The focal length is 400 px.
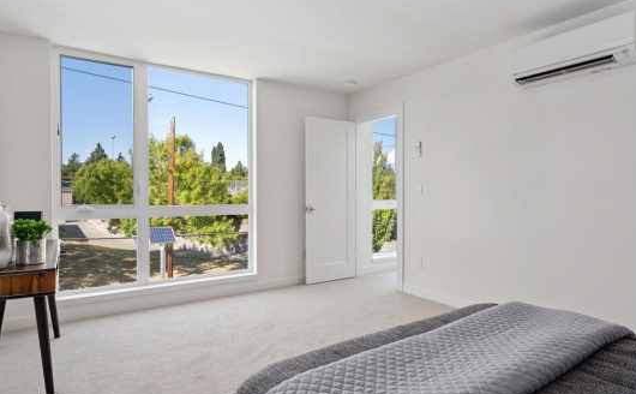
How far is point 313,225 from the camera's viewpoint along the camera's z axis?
16.2 feet

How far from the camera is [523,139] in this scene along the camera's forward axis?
342 centimetres

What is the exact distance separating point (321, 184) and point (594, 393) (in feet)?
13.2

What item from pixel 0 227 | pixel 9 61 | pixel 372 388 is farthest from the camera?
pixel 9 61

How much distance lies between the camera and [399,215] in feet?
14.9

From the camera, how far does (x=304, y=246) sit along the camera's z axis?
16.2 ft

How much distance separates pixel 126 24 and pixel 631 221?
3951 millimetres

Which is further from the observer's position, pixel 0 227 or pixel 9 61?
pixel 9 61

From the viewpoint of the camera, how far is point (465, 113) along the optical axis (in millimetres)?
3880

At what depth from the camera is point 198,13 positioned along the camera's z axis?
287 cm

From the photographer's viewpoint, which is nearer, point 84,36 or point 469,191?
point 84,36

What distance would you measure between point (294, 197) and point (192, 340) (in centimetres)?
229

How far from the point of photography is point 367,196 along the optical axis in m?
5.49

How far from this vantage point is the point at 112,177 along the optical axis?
3762mm

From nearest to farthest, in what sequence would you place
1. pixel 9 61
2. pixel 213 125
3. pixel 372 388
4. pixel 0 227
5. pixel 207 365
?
pixel 372 388, pixel 0 227, pixel 207 365, pixel 9 61, pixel 213 125

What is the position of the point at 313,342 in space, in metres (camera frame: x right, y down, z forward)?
(-0.03, 1.09, 2.96)

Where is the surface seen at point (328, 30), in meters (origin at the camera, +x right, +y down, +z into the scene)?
(0.08, -1.36, 3.23)

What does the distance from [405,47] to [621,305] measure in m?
2.62

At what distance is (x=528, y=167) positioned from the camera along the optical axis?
3.39m

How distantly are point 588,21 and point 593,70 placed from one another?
404 millimetres

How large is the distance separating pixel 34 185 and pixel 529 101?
4216mm

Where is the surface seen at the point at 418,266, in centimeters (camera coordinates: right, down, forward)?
(108, 75, 437)

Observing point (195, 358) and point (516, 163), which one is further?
point (516, 163)
